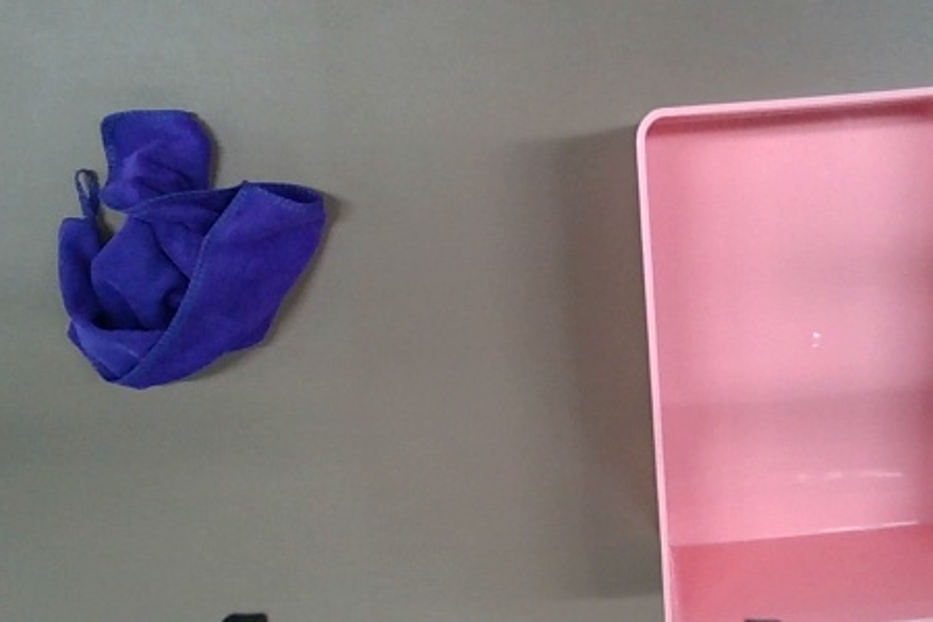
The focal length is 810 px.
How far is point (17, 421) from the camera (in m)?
0.55
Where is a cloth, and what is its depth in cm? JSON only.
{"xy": [173, 293], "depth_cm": 50.1}
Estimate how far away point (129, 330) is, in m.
0.50
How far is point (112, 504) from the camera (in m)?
0.57
